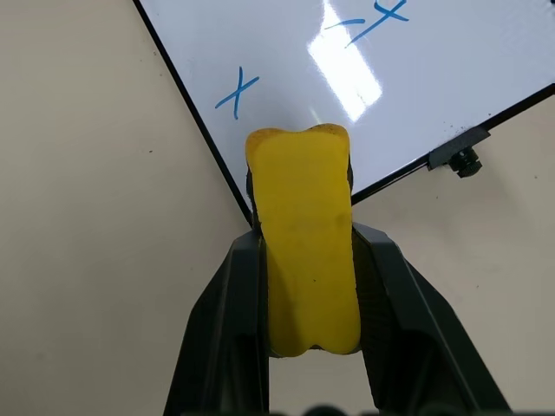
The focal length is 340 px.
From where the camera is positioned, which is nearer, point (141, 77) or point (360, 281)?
point (360, 281)

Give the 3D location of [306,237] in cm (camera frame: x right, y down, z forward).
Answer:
(0.8, 0.7, 8.2)

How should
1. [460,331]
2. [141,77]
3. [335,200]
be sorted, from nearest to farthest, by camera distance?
[460,331]
[335,200]
[141,77]

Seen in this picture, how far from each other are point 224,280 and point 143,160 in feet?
0.565

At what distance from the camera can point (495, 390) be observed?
55 millimetres

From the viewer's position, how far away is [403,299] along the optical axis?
0.064 metres

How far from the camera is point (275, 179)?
0.086 meters

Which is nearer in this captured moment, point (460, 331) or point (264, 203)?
point (460, 331)

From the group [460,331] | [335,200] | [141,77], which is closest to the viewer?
[460,331]

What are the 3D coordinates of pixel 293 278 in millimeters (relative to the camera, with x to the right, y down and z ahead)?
(5, 16, 79)

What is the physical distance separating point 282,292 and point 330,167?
3.3 centimetres

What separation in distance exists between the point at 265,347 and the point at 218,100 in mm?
185

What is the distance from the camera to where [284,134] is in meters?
0.089

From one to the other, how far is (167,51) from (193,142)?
0.065 m

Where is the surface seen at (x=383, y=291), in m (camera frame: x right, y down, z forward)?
(0.021, 0.016, 0.066)

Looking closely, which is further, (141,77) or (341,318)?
(141,77)

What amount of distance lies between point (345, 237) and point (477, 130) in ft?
0.417

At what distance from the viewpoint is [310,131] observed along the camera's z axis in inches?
3.58

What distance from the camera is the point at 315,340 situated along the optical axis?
0.076 metres

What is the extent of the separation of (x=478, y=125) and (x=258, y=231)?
0.454ft

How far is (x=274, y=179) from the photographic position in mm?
86

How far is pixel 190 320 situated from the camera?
65 mm

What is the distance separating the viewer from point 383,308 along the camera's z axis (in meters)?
0.066
